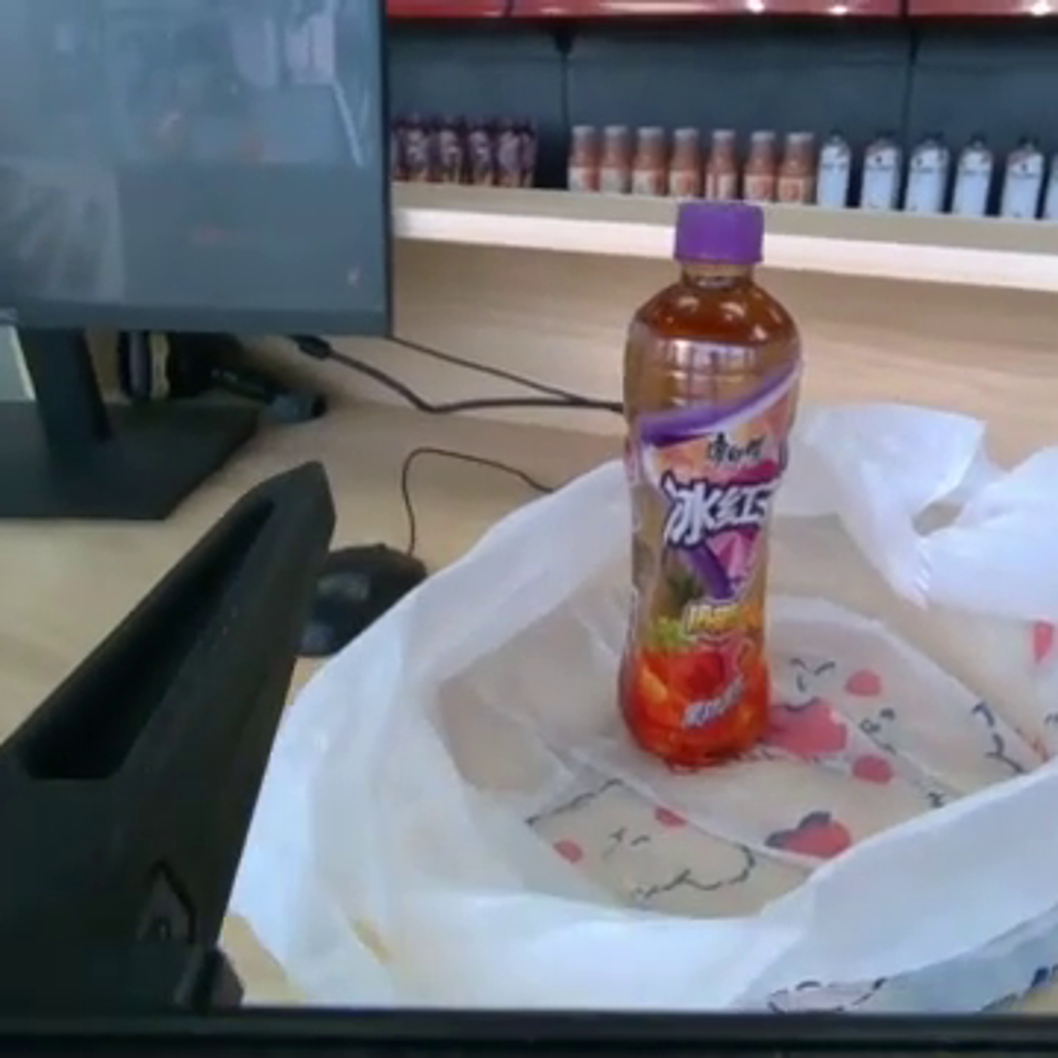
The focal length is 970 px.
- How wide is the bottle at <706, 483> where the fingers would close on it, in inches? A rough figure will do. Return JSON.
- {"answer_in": 2}
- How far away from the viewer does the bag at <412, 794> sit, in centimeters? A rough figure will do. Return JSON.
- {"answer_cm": 32}
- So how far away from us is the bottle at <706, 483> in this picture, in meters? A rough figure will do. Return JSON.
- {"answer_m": 0.32}
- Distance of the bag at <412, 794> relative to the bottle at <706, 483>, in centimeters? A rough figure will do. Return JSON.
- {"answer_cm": 14}
